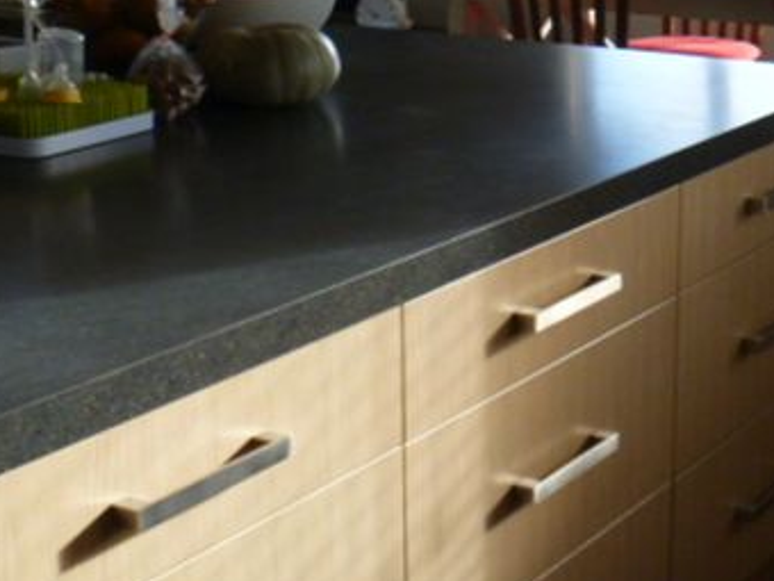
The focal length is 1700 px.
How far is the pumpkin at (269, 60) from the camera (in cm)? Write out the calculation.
Endpoints: (198, 61), (342, 62)
Physical size ≈ 21.3 cm
Apparent size = √((342 − 198)² + (62 − 61)²) = 144 px
Depth = focal length × physical size / apparent size = 1700 × 21.3 / 144 = 251.5 cm
